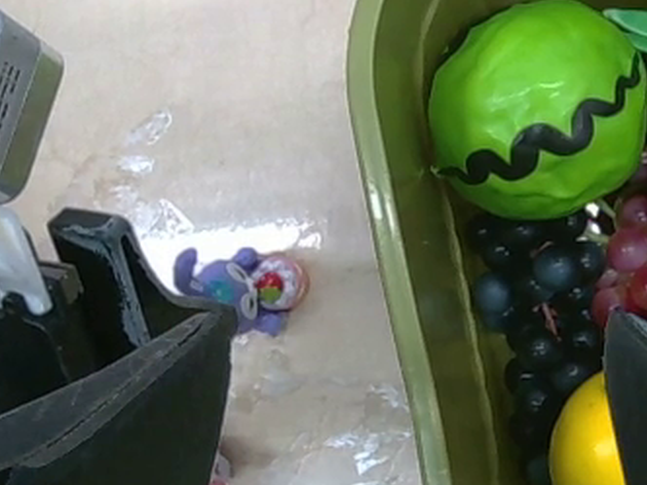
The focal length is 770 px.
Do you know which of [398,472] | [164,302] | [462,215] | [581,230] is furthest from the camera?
[398,472]

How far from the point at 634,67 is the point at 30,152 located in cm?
19.1

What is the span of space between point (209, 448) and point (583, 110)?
0.167 metres

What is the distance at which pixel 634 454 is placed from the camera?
4.83 inches

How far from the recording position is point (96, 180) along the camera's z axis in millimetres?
443

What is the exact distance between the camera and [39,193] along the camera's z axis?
17.78 inches

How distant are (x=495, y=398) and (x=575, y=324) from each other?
0.152 ft

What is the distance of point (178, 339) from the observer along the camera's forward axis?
130 millimetres

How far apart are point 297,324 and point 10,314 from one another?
21.1 cm

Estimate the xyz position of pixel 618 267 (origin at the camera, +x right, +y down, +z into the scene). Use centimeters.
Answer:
(12.2, 1.1, 30.5)

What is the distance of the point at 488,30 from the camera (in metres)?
0.258

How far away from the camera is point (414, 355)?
0.218m

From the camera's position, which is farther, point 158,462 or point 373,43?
point 373,43

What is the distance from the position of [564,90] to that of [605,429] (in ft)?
0.371

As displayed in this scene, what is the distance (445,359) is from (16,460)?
17.7cm

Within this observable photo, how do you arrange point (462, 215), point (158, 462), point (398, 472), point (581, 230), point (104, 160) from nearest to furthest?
point (158, 462) < point (581, 230) < point (462, 215) < point (398, 472) < point (104, 160)

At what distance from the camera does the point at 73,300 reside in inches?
8.52

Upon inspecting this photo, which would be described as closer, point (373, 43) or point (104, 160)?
point (373, 43)

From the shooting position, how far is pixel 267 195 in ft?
1.358

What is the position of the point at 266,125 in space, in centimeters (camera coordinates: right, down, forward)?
(-3.0, -6.2, 41.6)

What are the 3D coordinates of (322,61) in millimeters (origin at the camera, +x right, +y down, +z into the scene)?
(0, -96, 410)

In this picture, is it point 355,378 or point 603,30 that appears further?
point 355,378

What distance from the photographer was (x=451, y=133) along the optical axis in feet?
0.875
